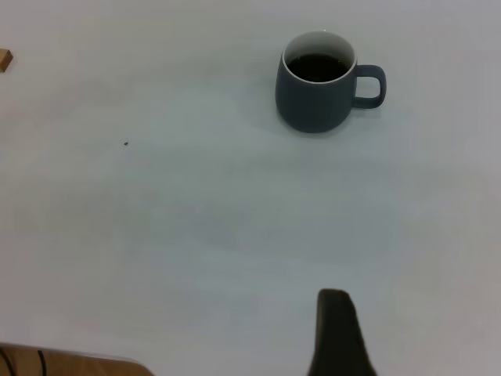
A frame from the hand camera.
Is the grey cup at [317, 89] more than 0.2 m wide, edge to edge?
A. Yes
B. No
B.

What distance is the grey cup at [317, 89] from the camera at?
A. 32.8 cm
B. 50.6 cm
B.

